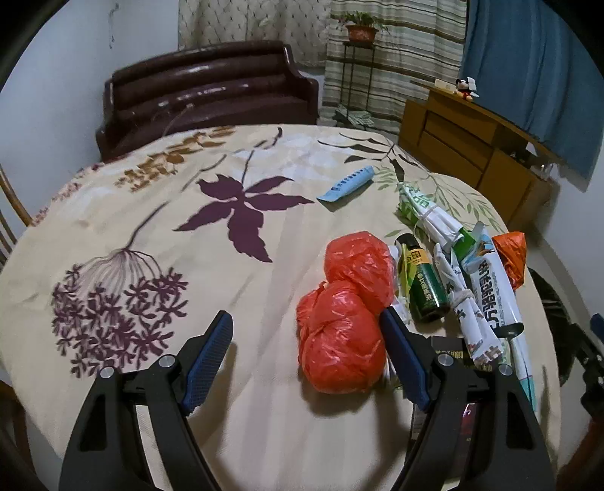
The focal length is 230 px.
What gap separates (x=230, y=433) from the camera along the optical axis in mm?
89

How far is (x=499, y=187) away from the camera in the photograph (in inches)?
38.96

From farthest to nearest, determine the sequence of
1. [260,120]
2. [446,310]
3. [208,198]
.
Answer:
[260,120], [208,198], [446,310]

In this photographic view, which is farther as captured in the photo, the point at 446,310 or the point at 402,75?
the point at 402,75

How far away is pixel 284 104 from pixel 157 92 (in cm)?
120.9

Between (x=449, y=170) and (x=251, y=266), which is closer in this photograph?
(x=251, y=266)

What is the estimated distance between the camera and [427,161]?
1.609m

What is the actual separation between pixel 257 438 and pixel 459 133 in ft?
5.901

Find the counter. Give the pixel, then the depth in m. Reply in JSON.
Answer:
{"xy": [151, 233], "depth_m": 0.182}

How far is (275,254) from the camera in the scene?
0.174m

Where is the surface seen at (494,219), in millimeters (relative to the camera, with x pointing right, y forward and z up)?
(243, 222, 44)

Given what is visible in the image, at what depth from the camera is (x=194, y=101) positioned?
156.2 cm

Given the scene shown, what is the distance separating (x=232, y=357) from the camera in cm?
12.1

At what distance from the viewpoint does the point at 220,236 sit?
7.24 inches

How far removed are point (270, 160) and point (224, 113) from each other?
1.625 meters

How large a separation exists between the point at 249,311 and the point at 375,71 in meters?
2.507

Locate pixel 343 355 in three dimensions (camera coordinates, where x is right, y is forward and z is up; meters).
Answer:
(0.015, 0.088, -0.041)

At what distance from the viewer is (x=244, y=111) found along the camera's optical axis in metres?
1.507
